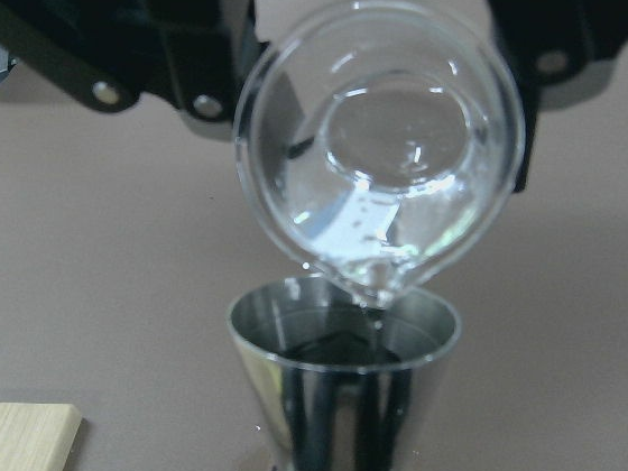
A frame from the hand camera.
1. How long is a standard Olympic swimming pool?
50 metres
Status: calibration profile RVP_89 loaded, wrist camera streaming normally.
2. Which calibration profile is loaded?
The loaded calibration profile is RVP_89.
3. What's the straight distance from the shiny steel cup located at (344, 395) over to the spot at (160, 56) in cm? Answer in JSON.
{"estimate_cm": 7.9}
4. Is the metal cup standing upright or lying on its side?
Standing upright
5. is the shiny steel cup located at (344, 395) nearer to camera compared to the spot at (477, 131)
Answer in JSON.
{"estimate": true}
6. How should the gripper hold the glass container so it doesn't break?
Gently but firmly, without squeezing hard
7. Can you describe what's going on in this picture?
A dark gripper is holding a clear glass container tipped over a shiny metal cup, as if pouring into it. The cup stands on a plain greyish-brown surface, and a pale, wood-coloured piece shows in the lower left corner.
